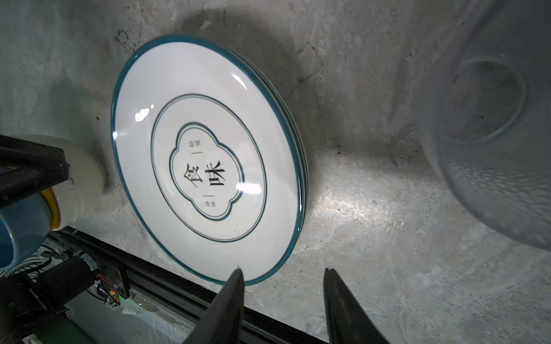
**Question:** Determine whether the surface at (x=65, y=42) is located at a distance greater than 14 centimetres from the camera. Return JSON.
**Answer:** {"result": true}

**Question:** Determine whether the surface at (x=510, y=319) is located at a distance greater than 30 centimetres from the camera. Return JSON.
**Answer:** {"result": false}

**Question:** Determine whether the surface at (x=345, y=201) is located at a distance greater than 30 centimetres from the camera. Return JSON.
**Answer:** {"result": false}

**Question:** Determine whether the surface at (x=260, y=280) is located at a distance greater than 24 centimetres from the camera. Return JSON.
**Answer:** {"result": false}

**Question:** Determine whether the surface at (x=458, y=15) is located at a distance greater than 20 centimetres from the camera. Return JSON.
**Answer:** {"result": false}

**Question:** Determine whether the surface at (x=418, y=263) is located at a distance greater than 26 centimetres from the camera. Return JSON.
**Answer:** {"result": false}

